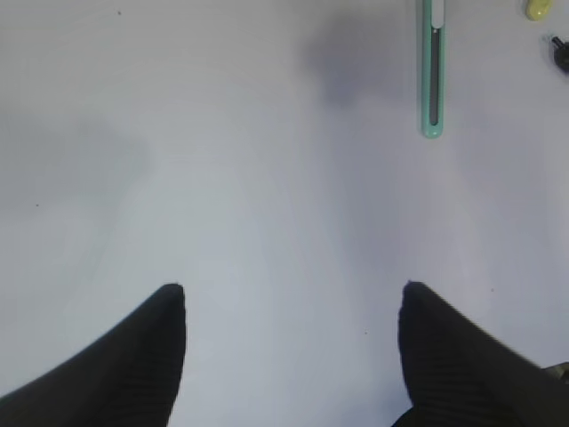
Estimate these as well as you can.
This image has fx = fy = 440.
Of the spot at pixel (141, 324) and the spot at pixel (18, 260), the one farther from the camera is the spot at pixel (18, 260).
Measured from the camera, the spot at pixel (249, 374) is 0.35 m away.
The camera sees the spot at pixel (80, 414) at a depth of 0.06 m.
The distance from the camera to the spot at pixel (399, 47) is 0.34 m.
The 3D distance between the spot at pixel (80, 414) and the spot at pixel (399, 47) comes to 0.33 m.
